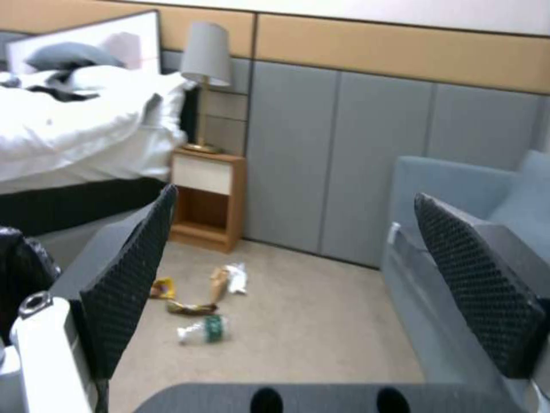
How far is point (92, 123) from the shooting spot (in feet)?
3.461

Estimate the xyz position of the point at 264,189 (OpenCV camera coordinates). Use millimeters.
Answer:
(-74, -84, 1826)

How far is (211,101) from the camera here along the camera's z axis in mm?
1805

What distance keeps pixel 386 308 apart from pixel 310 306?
0.375 m

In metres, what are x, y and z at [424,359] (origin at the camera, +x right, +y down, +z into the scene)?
(0.493, 0.379, 0.925)

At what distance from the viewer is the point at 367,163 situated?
5.571 feet

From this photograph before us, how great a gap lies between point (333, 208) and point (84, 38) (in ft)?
6.050

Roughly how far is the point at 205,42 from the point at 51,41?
47.92 inches

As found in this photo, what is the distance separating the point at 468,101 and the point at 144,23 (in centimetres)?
197.6

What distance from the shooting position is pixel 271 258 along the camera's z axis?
1658 millimetres

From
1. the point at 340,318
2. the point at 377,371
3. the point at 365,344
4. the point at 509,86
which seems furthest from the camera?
the point at 509,86

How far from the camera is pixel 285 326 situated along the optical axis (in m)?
1.058

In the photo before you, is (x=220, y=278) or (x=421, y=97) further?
(x=421, y=97)

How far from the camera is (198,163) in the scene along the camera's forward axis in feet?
5.142

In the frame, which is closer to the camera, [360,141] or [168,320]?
[168,320]

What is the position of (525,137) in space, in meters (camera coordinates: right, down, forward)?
(1.387, -0.287, 1.550)

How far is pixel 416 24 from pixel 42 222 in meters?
1.925

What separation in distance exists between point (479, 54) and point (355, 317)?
1.314 m

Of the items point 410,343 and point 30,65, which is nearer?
point 410,343

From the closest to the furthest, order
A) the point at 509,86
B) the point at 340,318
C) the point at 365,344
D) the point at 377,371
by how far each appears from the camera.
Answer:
the point at 377,371, the point at 365,344, the point at 340,318, the point at 509,86

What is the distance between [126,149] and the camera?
1277 mm

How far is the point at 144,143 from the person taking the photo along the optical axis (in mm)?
1413

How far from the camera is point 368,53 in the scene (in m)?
1.639
